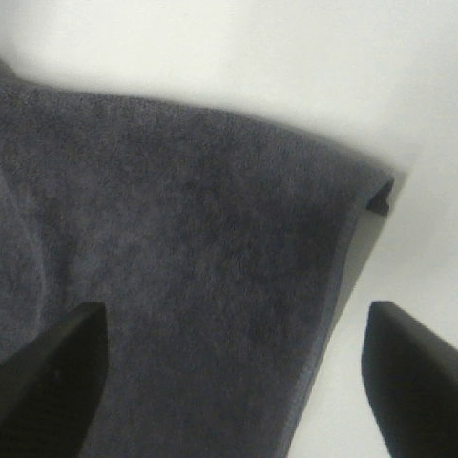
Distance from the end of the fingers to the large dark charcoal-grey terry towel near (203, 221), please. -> Around 11.9 cm, I'd say.
